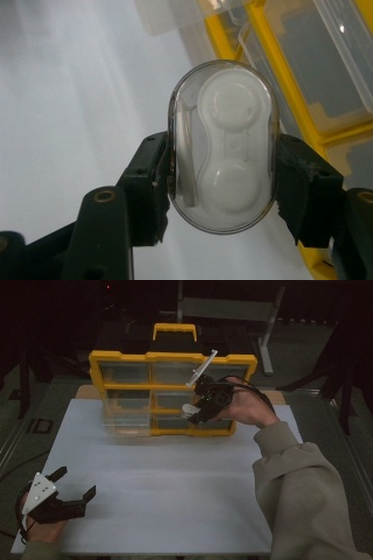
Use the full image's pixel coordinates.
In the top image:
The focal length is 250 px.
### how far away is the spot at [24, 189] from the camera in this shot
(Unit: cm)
30.0 cm

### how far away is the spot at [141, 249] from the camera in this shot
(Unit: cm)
28.8 cm

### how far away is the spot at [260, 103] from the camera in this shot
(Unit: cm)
8.1 cm

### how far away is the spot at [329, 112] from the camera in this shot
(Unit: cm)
17.2 cm

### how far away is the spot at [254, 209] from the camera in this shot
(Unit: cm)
8.1 cm

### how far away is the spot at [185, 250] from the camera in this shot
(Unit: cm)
28.8 cm

